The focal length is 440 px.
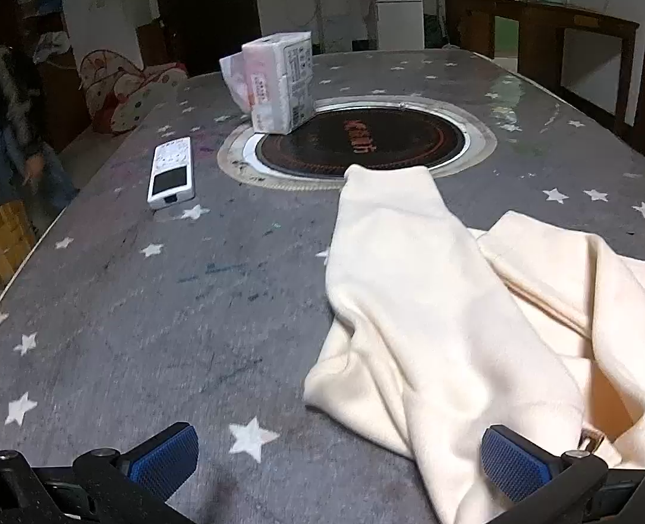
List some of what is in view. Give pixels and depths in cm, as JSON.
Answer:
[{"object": "grey star-patterned table", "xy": [131, 319], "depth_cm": 27.5}, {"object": "white tissue pack", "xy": [276, 81], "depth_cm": 49.3}, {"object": "round black hob", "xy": [359, 143], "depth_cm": 48.6}, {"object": "white remote", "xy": [170, 173], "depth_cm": 43.5}]

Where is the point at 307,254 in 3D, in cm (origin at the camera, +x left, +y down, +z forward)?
(1.1, -0.5, 30.9)

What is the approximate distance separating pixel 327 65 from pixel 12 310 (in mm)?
764

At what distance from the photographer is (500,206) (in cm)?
33.9

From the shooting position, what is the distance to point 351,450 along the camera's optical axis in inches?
7.16

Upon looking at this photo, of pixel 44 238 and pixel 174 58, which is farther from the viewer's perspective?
pixel 174 58

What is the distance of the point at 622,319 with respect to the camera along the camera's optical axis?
19.0 centimetres

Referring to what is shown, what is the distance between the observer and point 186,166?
44.5 centimetres

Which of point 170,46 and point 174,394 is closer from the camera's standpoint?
point 174,394

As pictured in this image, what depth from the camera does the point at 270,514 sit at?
0.527ft

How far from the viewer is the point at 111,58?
3396mm

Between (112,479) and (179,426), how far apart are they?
0.05 m

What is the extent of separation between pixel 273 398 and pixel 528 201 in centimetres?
26.8

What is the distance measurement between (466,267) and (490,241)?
0.135ft

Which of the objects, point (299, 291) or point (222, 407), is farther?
point (299, 291)

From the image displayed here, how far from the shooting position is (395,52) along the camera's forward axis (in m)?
0.94

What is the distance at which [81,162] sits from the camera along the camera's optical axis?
2772 millimetres

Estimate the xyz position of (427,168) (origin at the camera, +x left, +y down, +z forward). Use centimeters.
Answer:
(-10.0, -9.2, 41.4)
